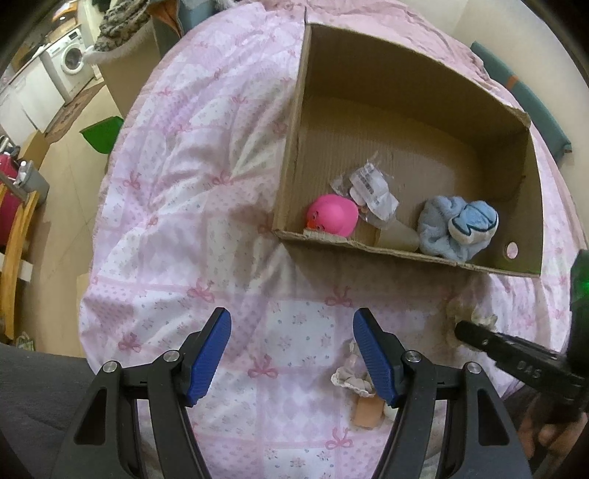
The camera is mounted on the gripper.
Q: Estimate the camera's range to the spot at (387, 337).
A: 3.4 inches.
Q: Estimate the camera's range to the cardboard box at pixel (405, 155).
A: 8.6 inches.
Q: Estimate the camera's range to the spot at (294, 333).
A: 6.9 inches.
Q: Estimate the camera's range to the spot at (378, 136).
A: 8.6 inches.
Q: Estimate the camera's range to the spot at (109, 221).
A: 7.5 inches.
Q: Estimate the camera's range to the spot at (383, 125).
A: 8.6 inches.
